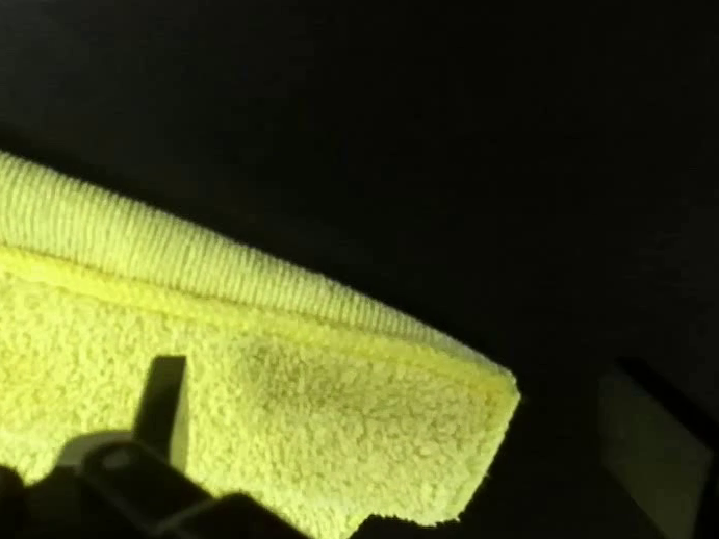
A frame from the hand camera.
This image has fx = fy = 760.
Could you estimate how far the surface at 432,470 is from the camera? Answer in cm. 19.7 centimetres.
In this picture, how far from the camera is the surface at 553,94? Answer in cm. 17.1 centimetres.
What is the true 3D distance from the surface at 715,319 to the surface at 553,94? Answer in cm. 7.0 centimetres.
Distance, the surface at 15,70 to the surface at 479,410? Answer in cm. 13.6 centimetres.
Estimate the real-world distance between the surface at 589,81 and the surface at 14,404. Answer in cm. 15.8 centimetres.
Which is the more distant of the surface at 715,319 and the surface at 15,70? The surface at 715,319.
At what distance from the camera does the surface at 589,81 appear? Answer in cm. 17.0 centimetres.
